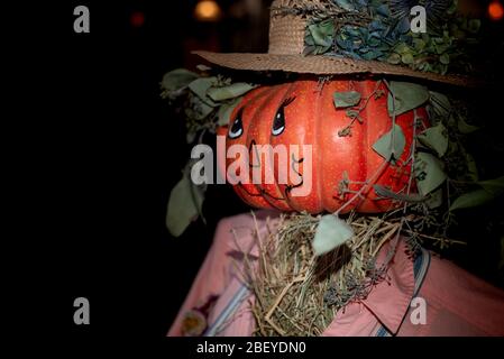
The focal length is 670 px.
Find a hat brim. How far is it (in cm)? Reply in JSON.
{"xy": [323, 66], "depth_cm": 81.4}
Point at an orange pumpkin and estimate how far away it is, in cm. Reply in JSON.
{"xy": [326, 140], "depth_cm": 85.1}
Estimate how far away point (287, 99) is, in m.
0.886
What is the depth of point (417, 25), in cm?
84.4
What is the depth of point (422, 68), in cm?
83.7
